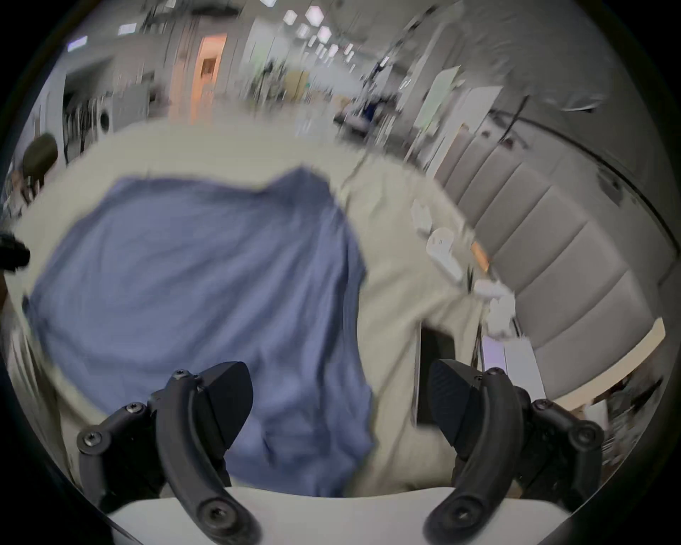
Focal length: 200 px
(1) How much distance separates the camera from the spot at pixel (x=332, y=393)? I need it in centimetres. Just the number.
Solution: 20.0
(2) Which has more distance from the camera: the spot at pixel (x=191, y=197) or the spot at pixel (x=309, y=374)?
Solution: spot at pixel (x=191, y=197)
(3) The spot at pixel (x=391, y=219) nearer to the lens than the spot at pixel (x=388, y=155)?
Solution: yes
(4) Tell me the distance from the camera to the spot at pixel (x=482, y=154). I need it in centimetres. Just the number.
Solution: 59.1
(5) Estimate the real-world distance between the spot at pixel (x=332, y=393) and the spot at pixel (x=512, y=245). I need it in centimetres. Just the number.
Solution: 62.9
